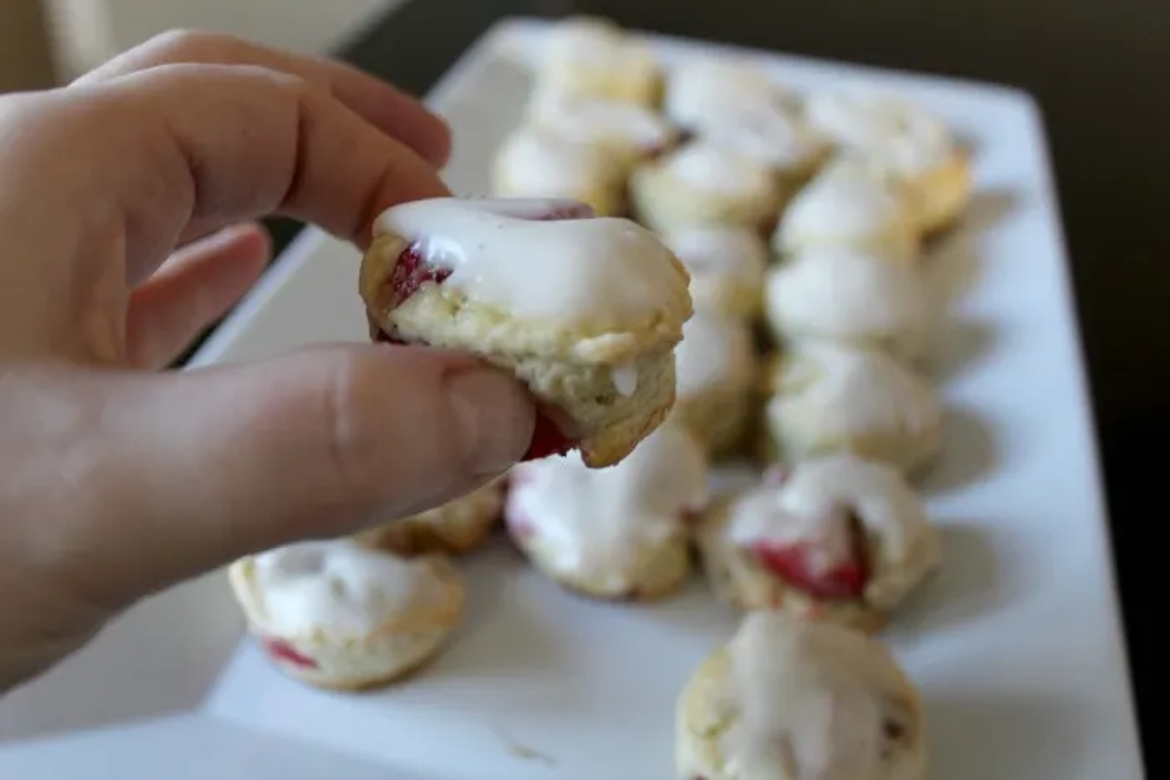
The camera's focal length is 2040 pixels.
What gripper opening do I need for the baked pastry at column 540, row 308, in m? Round it.
0.04 meters
Distance of the baked pastry at column 540, row 308 from the lens, in m? Round it.
0.27 meters
